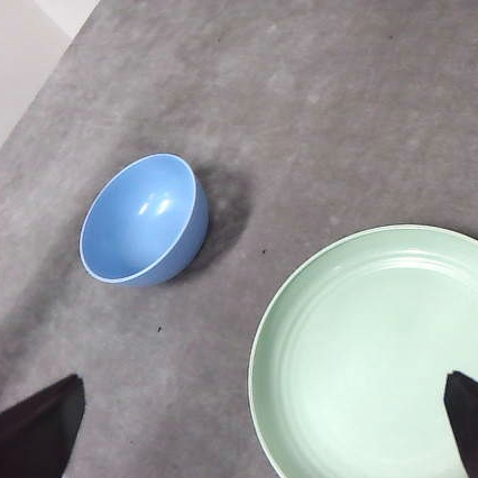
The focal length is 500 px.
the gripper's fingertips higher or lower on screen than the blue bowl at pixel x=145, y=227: lower
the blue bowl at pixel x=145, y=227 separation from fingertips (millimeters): 424
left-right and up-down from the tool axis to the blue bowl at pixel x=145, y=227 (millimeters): left by 123, then down by 78
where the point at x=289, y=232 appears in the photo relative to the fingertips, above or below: above
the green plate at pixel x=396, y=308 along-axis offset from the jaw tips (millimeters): 223
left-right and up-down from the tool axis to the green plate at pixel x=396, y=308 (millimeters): right by 94, then down by 86
